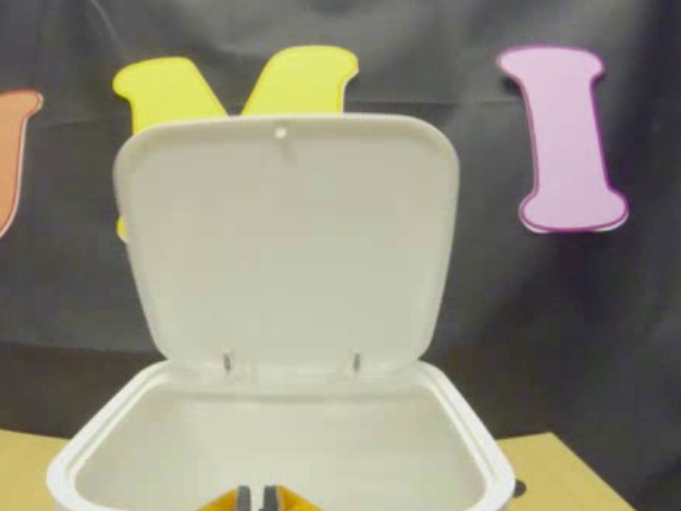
<question>i need the depth for the point at (529, 151)</question>
<answer>~62.8 cm</answer>
<question>What's the distance from my viewpoint to the point at (161, 285)?</question>
<answer>~29.3 cm</answer>
<question>Estimate the camera's range to the point at (314, 332).</question>
<answer>~31.4 cm</answer>
